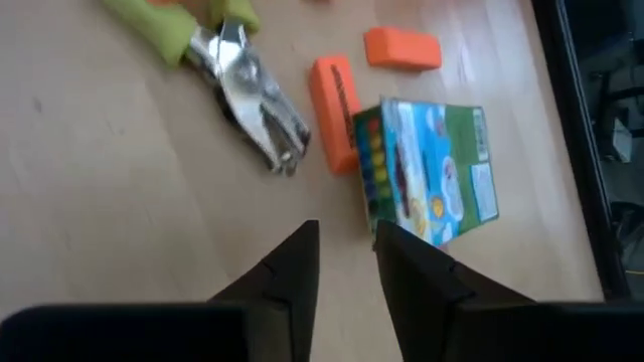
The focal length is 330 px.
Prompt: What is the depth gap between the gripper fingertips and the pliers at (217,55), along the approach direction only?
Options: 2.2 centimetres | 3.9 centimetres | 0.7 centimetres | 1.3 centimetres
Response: 3.9 centimetres

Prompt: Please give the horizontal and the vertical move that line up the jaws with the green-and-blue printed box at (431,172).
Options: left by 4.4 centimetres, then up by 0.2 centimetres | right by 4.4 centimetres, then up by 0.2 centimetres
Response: right by 4.4 centimetres, then up by 0.2 centimetres

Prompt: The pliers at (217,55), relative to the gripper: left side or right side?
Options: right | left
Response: left

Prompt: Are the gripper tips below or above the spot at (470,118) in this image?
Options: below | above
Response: below

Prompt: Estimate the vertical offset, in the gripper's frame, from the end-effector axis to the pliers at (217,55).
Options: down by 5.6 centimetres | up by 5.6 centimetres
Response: up by 5.6 centimetres

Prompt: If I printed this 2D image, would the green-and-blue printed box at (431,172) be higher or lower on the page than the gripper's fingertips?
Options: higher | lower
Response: higher

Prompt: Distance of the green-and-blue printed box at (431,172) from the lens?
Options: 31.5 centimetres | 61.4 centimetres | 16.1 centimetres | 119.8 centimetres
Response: 16.1 centimetres

